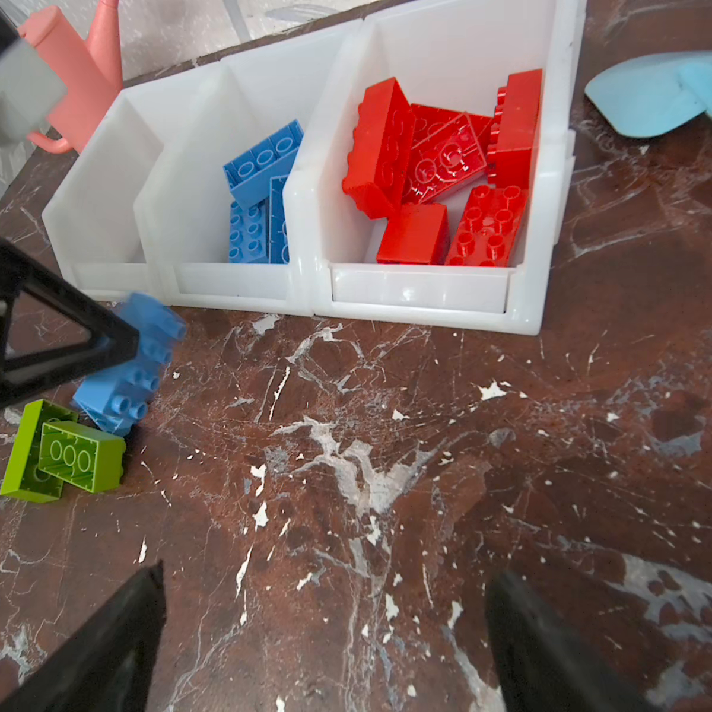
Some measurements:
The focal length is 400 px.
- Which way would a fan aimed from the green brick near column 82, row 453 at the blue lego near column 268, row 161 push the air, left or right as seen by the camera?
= right
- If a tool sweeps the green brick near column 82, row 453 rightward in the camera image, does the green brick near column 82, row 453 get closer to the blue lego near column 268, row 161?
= yes
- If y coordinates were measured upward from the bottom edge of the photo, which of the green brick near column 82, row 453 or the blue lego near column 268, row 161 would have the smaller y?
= the green brick
